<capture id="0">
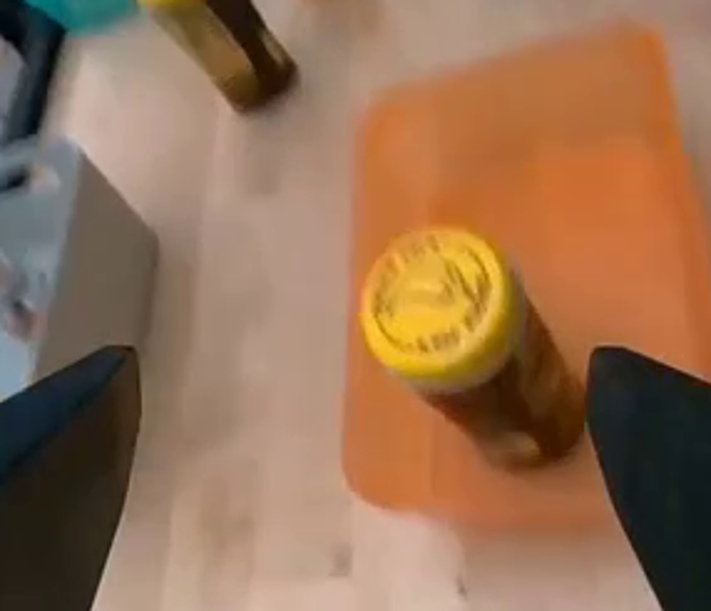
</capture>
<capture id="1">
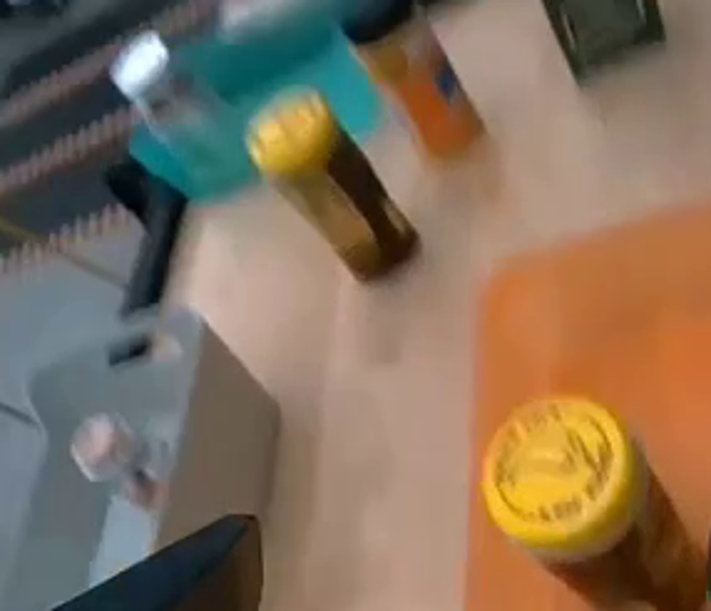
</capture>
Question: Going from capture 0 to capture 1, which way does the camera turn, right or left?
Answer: Left.

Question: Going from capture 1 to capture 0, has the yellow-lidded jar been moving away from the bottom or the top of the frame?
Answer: The bottom.

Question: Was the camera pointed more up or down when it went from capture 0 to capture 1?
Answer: Up.

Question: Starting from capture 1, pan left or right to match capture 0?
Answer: Right.

